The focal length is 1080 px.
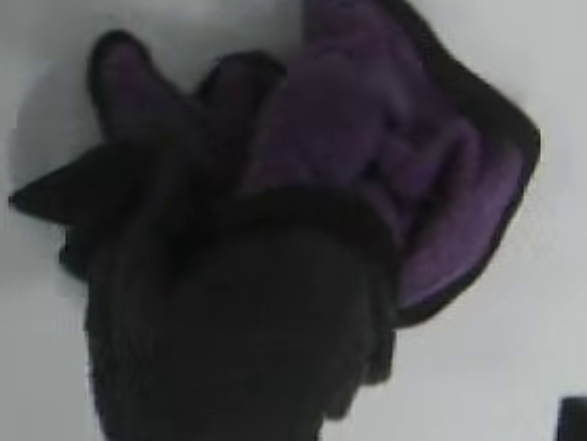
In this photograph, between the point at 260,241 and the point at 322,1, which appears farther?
the point at 322,1

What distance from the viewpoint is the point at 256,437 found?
0.162m

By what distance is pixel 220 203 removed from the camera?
0.183m

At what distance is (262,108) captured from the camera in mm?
196

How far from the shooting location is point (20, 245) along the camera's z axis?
22.5cm

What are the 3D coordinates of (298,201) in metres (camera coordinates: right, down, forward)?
(0.001, -0.003, 0.178)

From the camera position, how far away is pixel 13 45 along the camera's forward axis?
0.723ft

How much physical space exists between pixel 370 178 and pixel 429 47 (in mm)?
33

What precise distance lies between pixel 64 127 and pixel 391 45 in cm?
6.9

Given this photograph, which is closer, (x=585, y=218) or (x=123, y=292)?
(x=123, y=292)

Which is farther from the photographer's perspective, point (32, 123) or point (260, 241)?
point (32, 123)

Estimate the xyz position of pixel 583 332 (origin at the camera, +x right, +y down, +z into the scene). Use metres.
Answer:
(0.057, 0.022, 0.224)

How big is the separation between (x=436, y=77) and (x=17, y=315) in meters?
0.099

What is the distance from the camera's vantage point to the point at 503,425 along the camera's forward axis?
227 mm

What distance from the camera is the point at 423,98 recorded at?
0.201m

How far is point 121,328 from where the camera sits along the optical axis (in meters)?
0.170

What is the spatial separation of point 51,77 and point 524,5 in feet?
0.313

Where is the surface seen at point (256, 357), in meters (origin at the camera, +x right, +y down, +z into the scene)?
(-0.006, 0.021, 0.162)

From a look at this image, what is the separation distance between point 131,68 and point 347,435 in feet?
0.288

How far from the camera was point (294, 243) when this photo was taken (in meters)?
0.170
